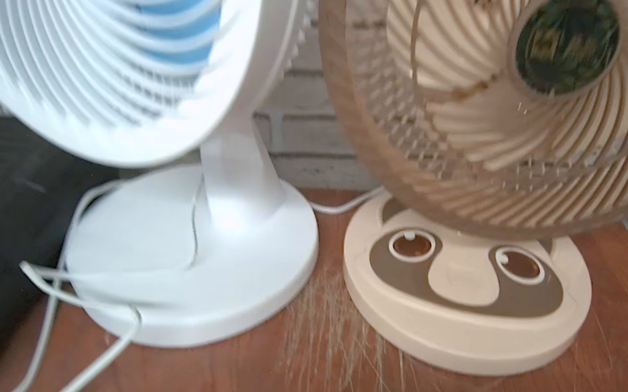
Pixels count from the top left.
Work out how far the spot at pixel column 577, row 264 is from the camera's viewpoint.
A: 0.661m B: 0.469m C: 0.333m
C
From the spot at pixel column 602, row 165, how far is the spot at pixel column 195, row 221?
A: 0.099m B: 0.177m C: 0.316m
C
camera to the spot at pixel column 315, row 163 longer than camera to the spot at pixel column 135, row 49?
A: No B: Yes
B
